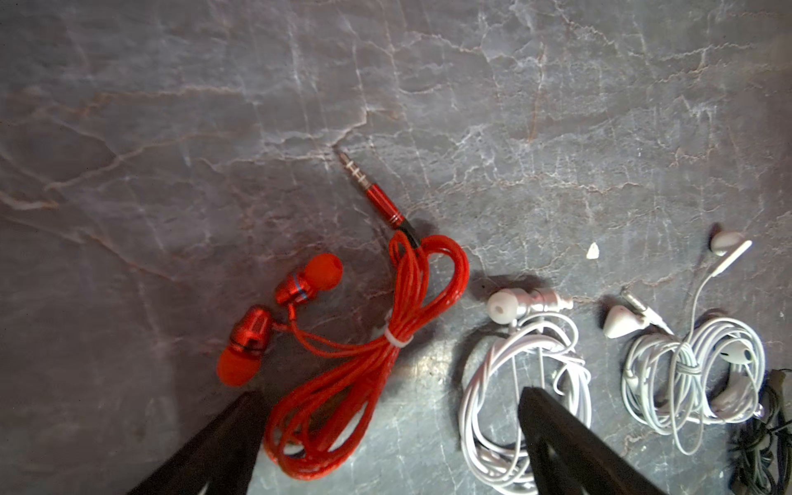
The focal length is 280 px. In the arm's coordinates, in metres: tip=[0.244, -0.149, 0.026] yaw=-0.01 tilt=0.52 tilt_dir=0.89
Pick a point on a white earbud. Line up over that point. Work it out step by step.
White earbud: at (510, 303)
Where the gripper would land: (389, 396)
Gap right in the image ~ 0.052 m
Gap up in the image ~ 0.027 m
Image right, in the arm's axes = (cos(yaw), sin(yaw)) = (cos(-0.01), sin(-0.01)) = (1.000, -0.010)
Image up, in the arm's axes = (-sin(yaw), cos(yaw)) = (0.010, 1.000)
Move = gap right * image right + gap up * image up = 0.052 * (1.000, -0.010) + 0.027 * (0.010, 1.000) = (0.052, 0.026) m
Target = tip + move = (0.244, -0.149) + (0.052, 0.026) = (0.296, -0.123) m
Length of the move = sqrt(0.052**2 + 0.026**2) = 0.058 m
Lined up before the move (within 0.02 m)? 0.058 >= 0.02, so no
